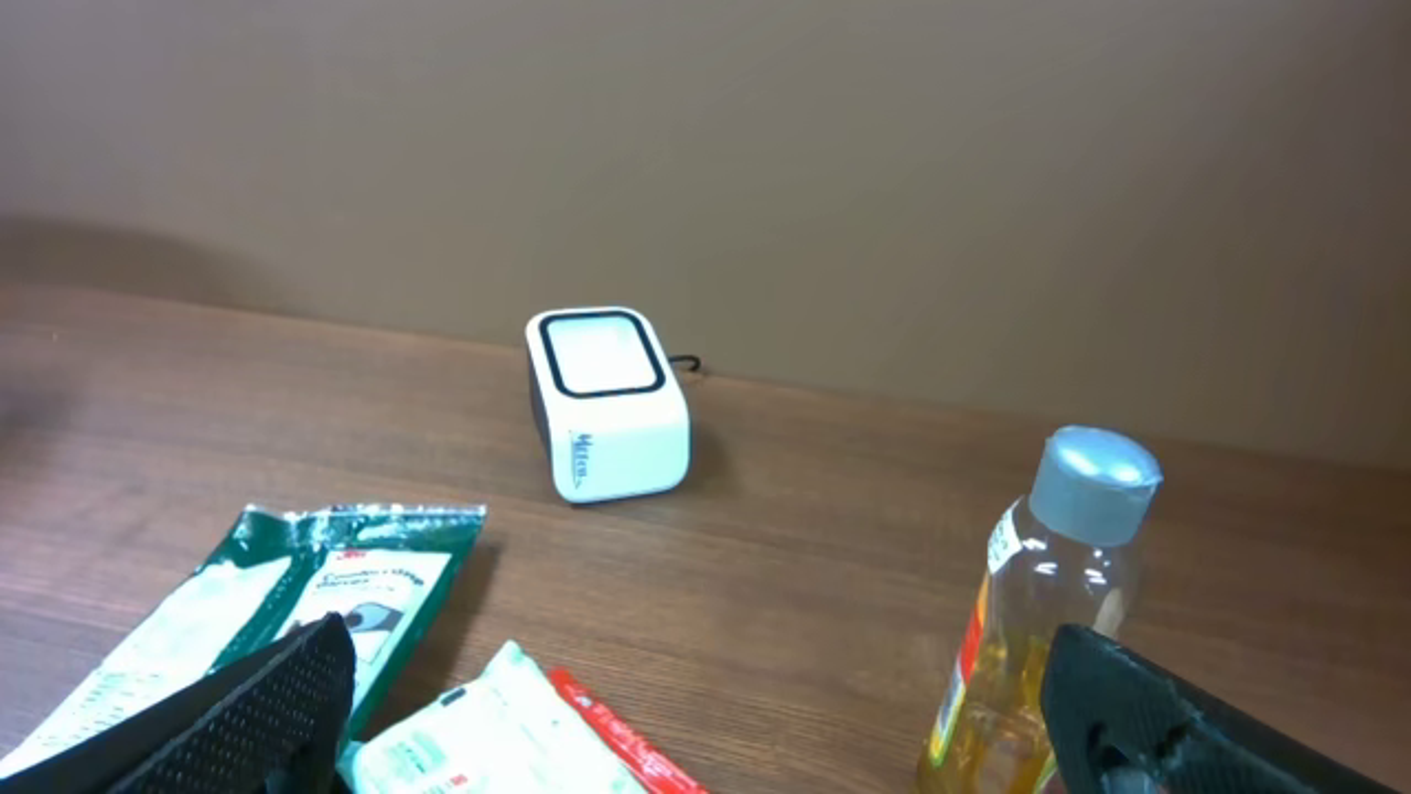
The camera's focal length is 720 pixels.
For the white barcode scanner @ (605, 389), the width is nine centimetres.
In the real scene, the long green packet @ (360, 561) and the bottle @ (1061, 576) are separated by thirty-one centimetres, point to point.
The camera depth at the bottle @ (1061, 576) is twenty-two centimetres.
